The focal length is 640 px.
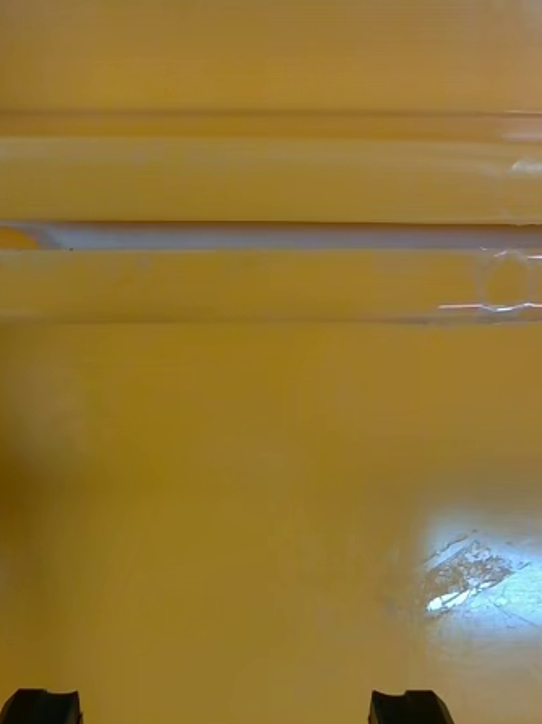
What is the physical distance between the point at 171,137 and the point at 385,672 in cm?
22.0

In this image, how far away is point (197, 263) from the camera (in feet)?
0.40

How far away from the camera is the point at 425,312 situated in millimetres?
127

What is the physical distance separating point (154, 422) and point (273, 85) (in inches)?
4.19

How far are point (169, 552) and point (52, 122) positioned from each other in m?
0.14

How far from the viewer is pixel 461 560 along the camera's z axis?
233 mm

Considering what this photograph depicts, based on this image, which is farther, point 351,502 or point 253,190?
point 351,502

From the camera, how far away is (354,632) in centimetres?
24.2

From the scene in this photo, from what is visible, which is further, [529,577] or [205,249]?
[529,577]

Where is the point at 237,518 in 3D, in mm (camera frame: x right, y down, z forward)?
(-12, 55, 222)

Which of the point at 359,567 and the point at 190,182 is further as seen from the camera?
the point at 359,567

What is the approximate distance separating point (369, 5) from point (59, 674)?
0.830 ft

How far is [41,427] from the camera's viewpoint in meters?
0.21

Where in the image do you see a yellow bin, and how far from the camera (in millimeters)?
(244, 465), 215 millimeters

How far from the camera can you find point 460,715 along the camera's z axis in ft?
0.85

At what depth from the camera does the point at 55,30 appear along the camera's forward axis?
0.549ft

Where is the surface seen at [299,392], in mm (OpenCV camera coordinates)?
(9, 10, 207)

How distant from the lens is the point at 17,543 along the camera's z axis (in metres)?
0.22
